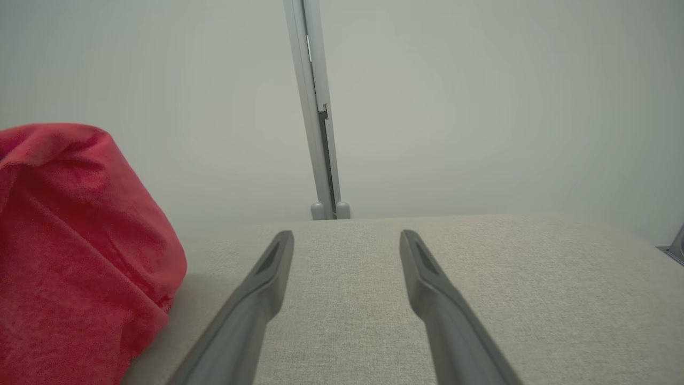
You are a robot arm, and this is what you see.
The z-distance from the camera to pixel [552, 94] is 0.56 meters.
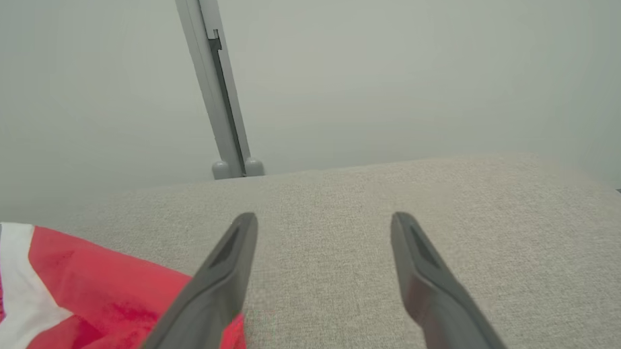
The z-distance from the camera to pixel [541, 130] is 0.72 meters.
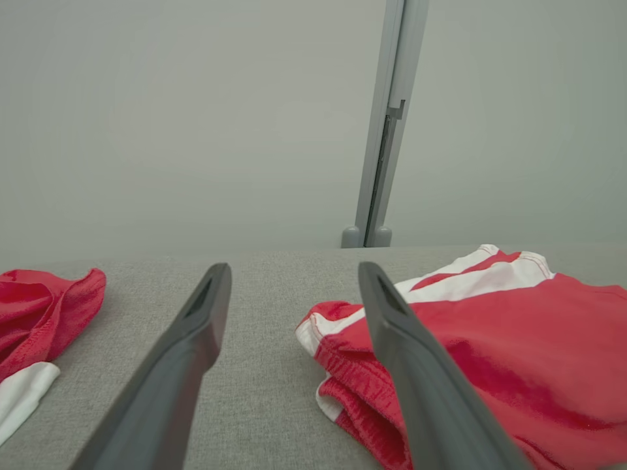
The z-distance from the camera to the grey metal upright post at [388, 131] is 0.65 meters.
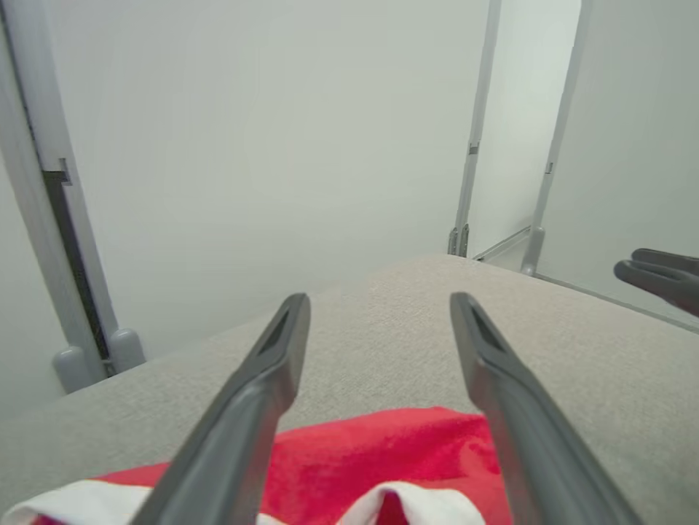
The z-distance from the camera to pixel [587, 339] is 0.37 meters.
